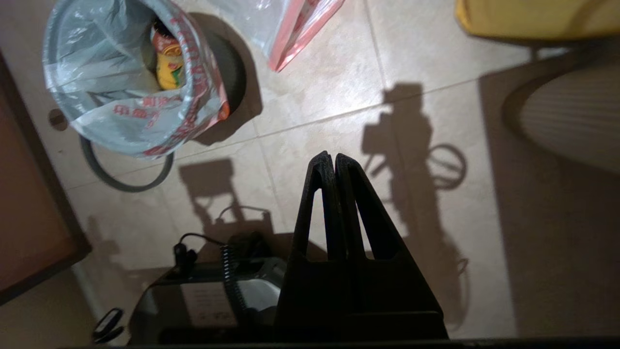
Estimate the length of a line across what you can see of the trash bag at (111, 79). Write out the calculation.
True span ≈ 27.0 cm
Edge pixels: (45, 79), (221, 79)
Span in the image = 221 - 45 = 176 px
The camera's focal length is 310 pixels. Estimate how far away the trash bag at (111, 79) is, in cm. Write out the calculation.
Distance = focal length · true span / span in the image = 310 · 27.0 / 176 = 47.6 cm
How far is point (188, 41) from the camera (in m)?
0.441
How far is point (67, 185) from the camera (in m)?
0.872
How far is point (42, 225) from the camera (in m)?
0.809
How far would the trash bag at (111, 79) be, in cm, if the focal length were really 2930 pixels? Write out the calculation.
Distance = focal length · true span / span in the image = 2930 · 27.0 / 176 = 449.5 cm
